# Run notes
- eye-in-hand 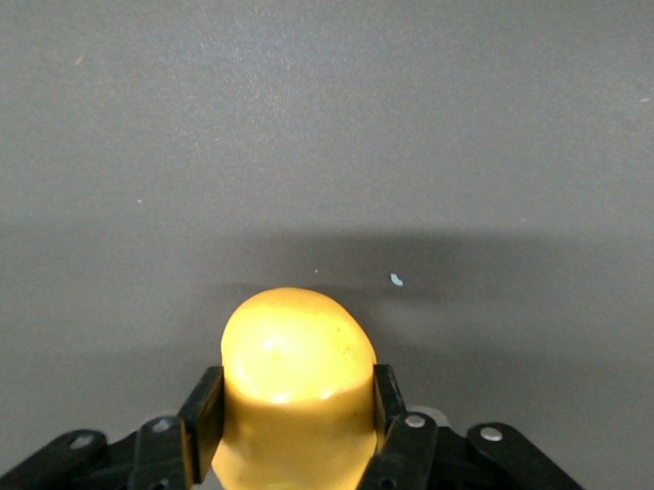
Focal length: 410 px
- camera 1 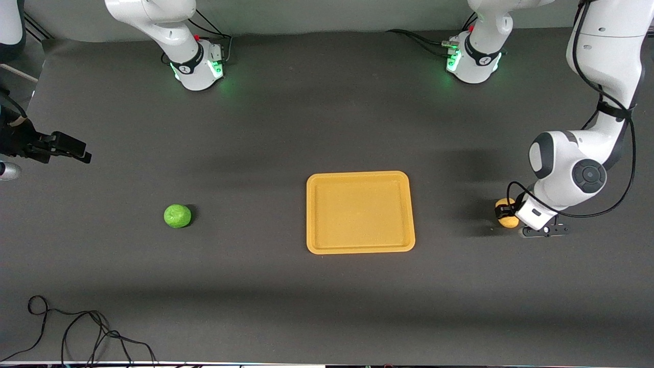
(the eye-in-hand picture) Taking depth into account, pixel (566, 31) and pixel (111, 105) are 7.5 inches apart.
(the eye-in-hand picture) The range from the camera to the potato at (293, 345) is 5.7 inches.
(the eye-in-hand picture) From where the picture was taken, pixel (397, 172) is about 7.0 inches away.
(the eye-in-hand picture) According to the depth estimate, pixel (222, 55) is 6.7 inches from the camera.
